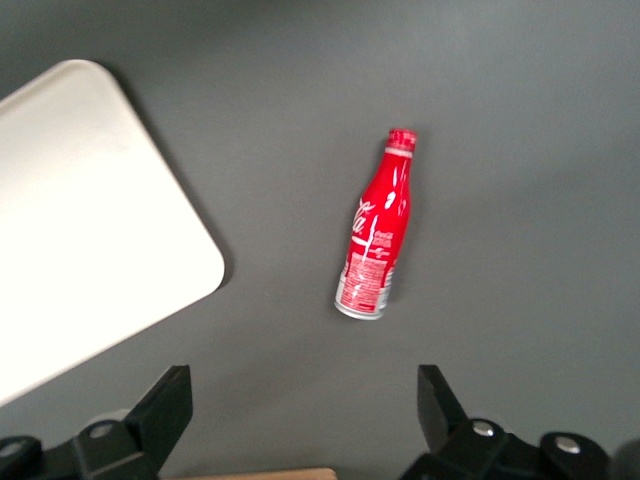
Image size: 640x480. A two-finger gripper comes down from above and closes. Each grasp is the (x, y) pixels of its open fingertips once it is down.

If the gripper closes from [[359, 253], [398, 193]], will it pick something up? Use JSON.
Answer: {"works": false, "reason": "too_narrow"}

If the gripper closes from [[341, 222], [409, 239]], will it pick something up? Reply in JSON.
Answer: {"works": true}

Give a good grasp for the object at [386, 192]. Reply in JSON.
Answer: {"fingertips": [[343, 215], [412, 231]]}

